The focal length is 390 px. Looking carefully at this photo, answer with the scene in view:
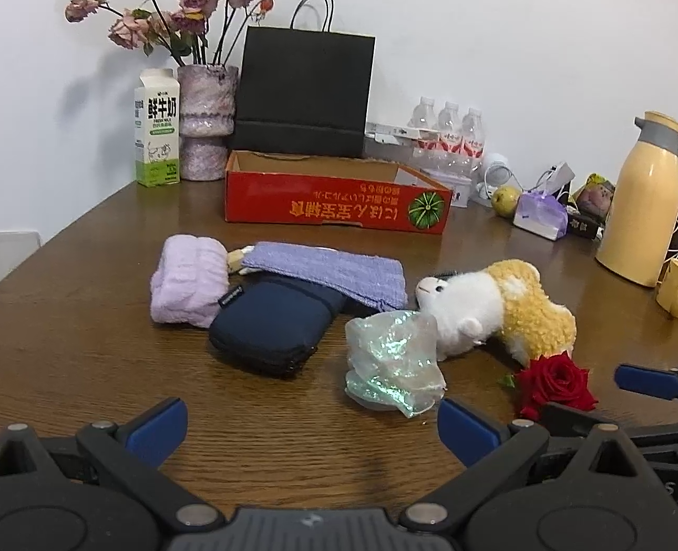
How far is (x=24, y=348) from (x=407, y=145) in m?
0.740

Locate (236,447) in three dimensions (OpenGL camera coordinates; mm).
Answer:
(-54, -91, -189)

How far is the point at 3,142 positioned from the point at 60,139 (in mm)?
202

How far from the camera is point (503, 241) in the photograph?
62.7 centimetres

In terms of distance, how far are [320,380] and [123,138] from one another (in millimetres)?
825

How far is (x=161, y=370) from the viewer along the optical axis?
0.767 feet

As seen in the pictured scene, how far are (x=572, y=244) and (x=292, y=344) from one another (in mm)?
703

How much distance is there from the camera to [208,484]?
0.164m

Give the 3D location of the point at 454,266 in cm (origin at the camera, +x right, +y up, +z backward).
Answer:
(14.4, 1.2, -47.7)

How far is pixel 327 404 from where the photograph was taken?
23.1 centimetres

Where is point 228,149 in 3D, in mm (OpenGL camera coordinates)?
(-223, 263, -760)

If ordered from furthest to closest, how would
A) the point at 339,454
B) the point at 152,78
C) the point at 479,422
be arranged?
the point at 152,78
the point at 339,454
the point at 479,422

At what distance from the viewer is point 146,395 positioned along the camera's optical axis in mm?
211

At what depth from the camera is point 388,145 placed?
0.777 metres

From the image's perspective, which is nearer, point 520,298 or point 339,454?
point 339,454

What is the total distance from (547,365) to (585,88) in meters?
1.013

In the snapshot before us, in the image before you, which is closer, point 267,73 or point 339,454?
point 339,454

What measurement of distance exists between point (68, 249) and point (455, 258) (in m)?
0.490

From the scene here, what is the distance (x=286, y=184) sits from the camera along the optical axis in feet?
1.660

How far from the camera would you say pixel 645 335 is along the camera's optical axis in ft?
1.260

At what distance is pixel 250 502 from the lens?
0.160 m

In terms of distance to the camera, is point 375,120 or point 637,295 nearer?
point 637,295

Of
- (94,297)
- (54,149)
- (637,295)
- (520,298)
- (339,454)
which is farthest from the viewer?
(54,149)
